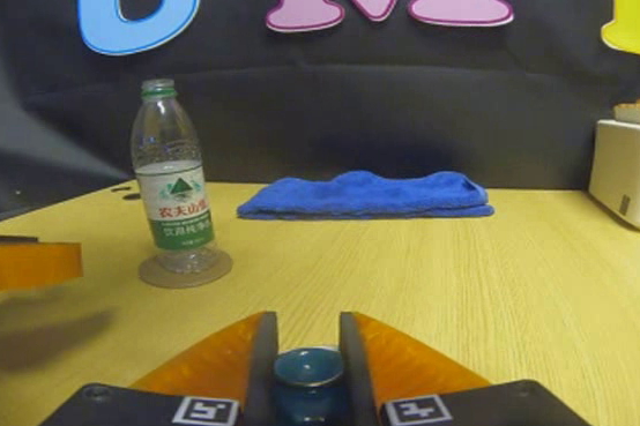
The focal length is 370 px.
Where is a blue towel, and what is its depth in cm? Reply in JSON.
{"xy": [357, 194], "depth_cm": 56.1}
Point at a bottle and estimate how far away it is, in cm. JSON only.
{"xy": [162, 139], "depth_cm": 32.3}
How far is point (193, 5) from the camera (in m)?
0.573
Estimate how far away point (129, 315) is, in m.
0.291
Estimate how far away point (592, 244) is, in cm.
34.2
